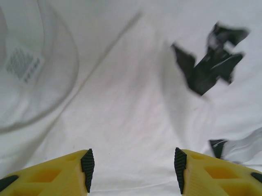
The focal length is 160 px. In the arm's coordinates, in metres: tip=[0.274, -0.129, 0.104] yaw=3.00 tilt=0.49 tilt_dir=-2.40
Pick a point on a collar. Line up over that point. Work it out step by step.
Collar: pixel (25, 65)
Going straight down, the gripper lands at: (108, 125)
Offset right in the image ≈ -0.076 m
Offset up in the image ≈ 0.062 m
Image right, in the arm's axes = (cos(yaw), sin(yaw)) = (cos(3.00), sin(3.00)) = (-0.990, 0.141)
Image up, in the arm's axes = (-sin(yaw), cos(yaw)) = (-0.141, -0.990)
Move = offset right × image right + offset up × image up = -0.076 × (-0.990, 0.141) + 0.062 × (-0.141, -0.990) = (0.066, -0.072) m
New position = tip + move = (0.274, -0.129) + (0.066, -0.072) = (0.340, -0.201) m
Length of the move = √(0.066² + (-0.072)²) = 0.098 m
Lined up before moving (within 0.02 m)? 0.098 ≥ 0.02, so no
